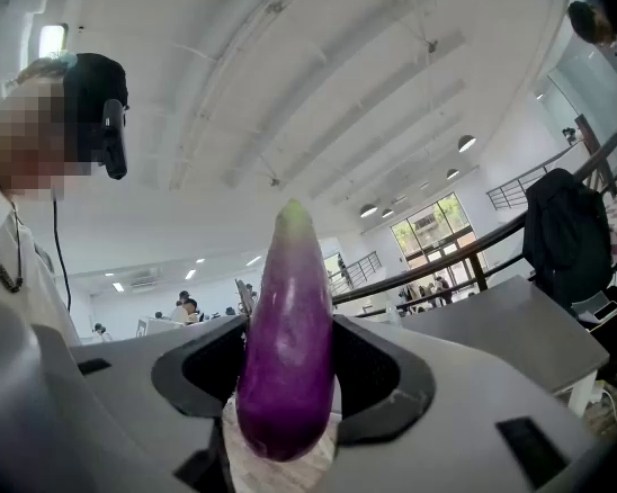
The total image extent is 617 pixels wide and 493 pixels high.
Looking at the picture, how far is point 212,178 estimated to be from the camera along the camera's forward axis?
9.148 feet

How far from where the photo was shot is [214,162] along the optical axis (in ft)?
8.179

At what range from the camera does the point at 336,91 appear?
2233 millimetres

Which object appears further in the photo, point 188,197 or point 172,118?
point 188,197

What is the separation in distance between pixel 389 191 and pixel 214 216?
6.272m

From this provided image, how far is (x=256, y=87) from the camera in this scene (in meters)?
1.660

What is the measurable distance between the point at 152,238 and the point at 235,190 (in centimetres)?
193.1

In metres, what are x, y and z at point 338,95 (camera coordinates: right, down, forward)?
(0.582, -2.600, 2.321)

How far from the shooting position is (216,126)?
190.8 centimetres

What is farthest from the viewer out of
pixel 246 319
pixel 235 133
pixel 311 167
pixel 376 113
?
pixel 311 167

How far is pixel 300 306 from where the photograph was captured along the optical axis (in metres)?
0.084

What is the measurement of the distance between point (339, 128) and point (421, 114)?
7.494ft

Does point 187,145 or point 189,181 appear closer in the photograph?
point 187,145

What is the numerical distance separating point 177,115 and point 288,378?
248.9 centimetres

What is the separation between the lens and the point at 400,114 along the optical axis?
10.097 feet

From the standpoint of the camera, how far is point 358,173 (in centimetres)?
482.2

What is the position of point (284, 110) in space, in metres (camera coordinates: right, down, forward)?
(-0.335, -2.103, 2.168)

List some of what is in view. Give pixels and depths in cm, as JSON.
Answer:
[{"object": "purple eggplant", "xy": [288, 341], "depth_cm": 7.3}]
